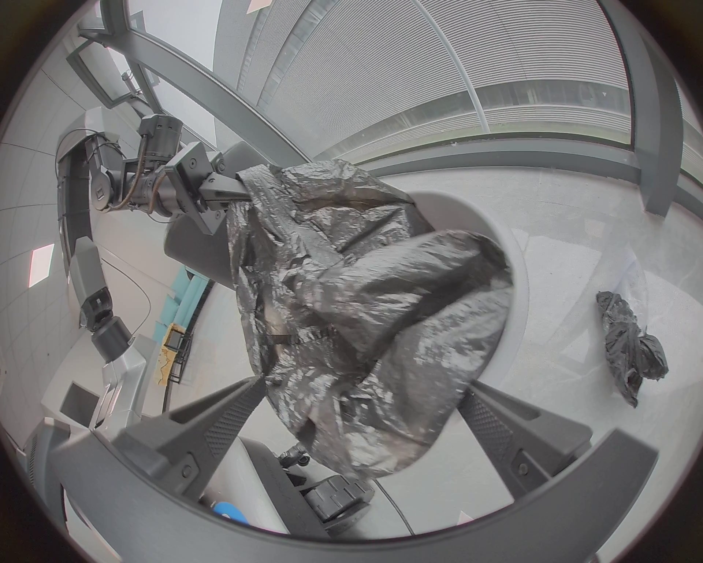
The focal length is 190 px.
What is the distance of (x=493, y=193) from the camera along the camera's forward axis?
352 mm

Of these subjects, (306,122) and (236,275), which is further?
(306,122)

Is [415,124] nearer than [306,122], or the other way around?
[415,124]

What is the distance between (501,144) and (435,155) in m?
0.20

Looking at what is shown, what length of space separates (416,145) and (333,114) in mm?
357

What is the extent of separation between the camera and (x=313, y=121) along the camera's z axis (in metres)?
0.69

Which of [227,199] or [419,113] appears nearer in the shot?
[227,199]

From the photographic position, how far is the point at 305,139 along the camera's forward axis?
0.84 meters

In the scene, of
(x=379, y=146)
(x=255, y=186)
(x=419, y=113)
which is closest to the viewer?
(x=255, y=186)

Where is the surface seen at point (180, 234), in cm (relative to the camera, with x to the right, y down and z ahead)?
(-32.1, -9.0, 27.3)

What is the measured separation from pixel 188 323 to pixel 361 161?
420.5 centimetres

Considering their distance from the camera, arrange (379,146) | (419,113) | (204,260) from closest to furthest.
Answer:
(204,260)
(419,113)
(379,146)

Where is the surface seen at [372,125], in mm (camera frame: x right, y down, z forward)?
(74, -583, 581)

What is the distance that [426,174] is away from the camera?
535 millimetres

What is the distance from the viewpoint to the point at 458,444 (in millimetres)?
204

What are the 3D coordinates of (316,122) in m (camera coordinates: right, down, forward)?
(-0.160, -0.719, 0.689)

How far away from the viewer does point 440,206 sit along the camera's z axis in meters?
0.16

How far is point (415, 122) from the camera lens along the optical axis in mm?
479

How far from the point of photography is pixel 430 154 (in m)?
0.50

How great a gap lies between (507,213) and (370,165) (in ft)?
1.98

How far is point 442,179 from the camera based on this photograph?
481mm

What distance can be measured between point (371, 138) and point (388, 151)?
8.6cm

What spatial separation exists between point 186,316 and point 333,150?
4148 mm
